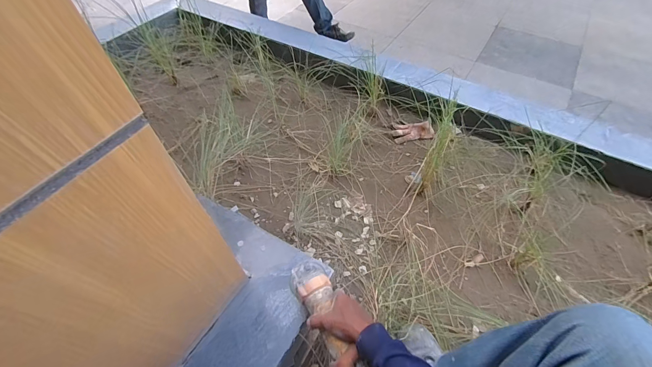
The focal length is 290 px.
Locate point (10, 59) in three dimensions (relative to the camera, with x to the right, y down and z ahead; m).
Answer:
(-0.220, -0.087, 0.206)

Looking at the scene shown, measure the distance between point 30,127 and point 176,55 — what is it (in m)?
1.451

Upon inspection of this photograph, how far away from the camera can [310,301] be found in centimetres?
60.2

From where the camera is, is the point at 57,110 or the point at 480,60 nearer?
the point at 57,110

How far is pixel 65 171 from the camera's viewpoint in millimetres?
268

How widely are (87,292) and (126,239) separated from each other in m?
0.070

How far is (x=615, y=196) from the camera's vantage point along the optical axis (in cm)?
92.5

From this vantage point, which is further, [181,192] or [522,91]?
[522,91]

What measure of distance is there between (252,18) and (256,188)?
938 mm

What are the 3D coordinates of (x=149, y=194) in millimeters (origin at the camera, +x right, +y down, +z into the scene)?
(-215, 13, 359)

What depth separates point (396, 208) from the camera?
95.0cm

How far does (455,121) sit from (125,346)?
110.9 cm

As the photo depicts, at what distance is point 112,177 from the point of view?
1.012 ft

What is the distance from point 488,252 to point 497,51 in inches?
69.89

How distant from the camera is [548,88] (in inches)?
71.08

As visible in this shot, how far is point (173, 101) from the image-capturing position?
129.5cm

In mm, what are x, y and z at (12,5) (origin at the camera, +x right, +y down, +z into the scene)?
(-208, -118, 195)

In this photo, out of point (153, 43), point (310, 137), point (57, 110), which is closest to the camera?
point (57, 110)

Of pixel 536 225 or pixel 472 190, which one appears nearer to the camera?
pixel 536 225

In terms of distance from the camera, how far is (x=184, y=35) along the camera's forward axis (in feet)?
4.881

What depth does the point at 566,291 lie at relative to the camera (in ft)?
2.587

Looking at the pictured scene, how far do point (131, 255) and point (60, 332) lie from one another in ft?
0.343

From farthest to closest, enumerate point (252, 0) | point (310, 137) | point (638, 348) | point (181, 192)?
point (252, 0)
point (310, 137)
point (181, 192)
point (638, 348)
